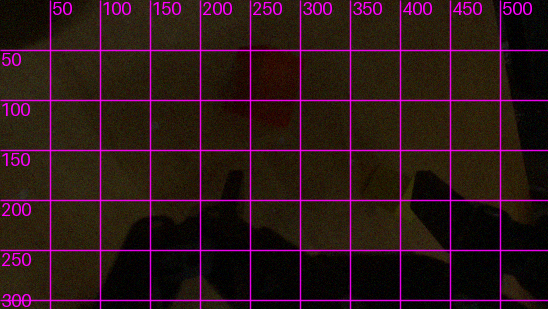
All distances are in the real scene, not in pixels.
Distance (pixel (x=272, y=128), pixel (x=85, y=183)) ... 11.5 cm.
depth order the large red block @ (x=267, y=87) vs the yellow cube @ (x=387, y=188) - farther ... The yellow cube.
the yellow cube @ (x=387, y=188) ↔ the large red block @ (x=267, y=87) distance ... 12.3 cm.
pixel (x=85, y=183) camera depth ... 17.9 cm.
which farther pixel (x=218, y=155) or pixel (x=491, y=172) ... Pixel (x=491, y=172).
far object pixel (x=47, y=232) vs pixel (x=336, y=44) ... Pixel (x=336, y=44).
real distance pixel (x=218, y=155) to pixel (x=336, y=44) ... 10.8 cm.
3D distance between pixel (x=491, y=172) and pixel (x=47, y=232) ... 34.9 cm.
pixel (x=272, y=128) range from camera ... 21.0 cm.
